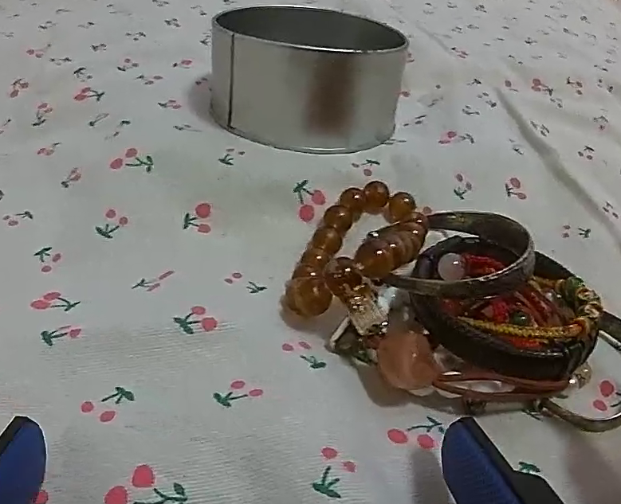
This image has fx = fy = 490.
| farther one between the spot at pixel (32,142) and the spot at pixel (577,324) | The spot at pixel (32,142) |
| the spot at pixel (367,96) distance from viewpoint | 21.5 centimetres |
| the spot at pixel (72,267) distance to camera | 16.9 centimetres |
| farther from viewpoint the spot at pixel (427,298) vs the spot at pixel (104,442) | The spot at pixel (427,298) |
| true distance the spot at pixel (367,96) to the spot at pixel (32,142) | 17.1 centimetres |
| depth at the spot at pixel (340,102) | 21.2 centimetres |
| line length the spot at pixel (340,102) to the spot at pixel (577,324) | 13.5 centimetres |
